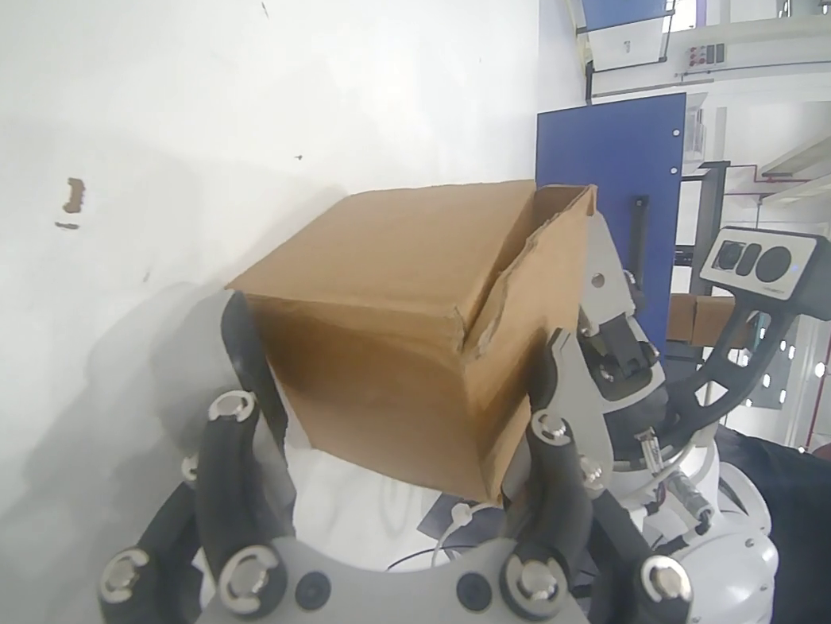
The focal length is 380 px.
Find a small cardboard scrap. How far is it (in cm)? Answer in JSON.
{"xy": [75, 198], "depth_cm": 8.5}
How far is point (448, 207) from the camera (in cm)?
13.0
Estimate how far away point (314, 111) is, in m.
0.152
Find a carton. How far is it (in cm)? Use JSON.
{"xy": [381, 267], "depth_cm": 10.5}
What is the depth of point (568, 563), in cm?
6.6
